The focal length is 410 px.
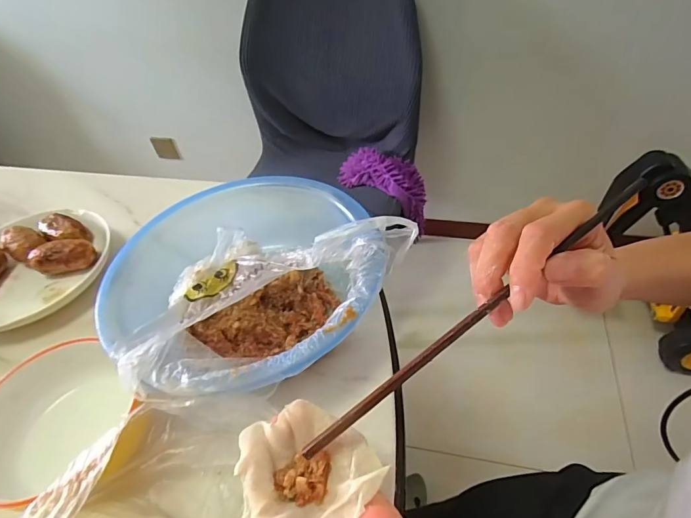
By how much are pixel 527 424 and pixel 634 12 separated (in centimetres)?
113.3

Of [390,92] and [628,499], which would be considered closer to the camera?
[628,499]

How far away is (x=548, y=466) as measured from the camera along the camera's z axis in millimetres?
987

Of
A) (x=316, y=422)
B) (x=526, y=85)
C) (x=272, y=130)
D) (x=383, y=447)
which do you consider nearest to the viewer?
(x=316, y=422)

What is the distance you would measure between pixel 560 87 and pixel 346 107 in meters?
0.796

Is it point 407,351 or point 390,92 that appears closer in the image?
point 390,92

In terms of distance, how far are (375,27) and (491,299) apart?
0.938 m

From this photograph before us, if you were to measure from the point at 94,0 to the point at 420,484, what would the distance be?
1.552m

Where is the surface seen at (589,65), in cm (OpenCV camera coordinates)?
(77.5, -61.3, 125.3)

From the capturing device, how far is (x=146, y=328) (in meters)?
0.350

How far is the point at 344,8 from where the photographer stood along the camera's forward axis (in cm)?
96.6

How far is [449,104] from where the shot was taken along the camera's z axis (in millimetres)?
1464

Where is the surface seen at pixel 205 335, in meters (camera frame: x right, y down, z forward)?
(-0.122, 0.067, 0.377)

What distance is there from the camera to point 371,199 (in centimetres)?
105.2

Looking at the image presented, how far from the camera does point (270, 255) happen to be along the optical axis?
420 millimetres

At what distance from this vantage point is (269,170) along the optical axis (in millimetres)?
1173

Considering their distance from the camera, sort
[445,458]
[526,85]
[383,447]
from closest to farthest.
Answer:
1. [383,447]
2. [445,458]
3. [526,85]

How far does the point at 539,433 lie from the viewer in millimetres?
1022

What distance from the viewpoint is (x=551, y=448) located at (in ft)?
3.285

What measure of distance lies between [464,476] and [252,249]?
0.871 meters

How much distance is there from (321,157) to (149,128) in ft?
2.331

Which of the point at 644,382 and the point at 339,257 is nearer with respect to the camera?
the point at 339,257

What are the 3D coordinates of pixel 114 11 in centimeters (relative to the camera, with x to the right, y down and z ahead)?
(-65.9, -71.3, 124.9)
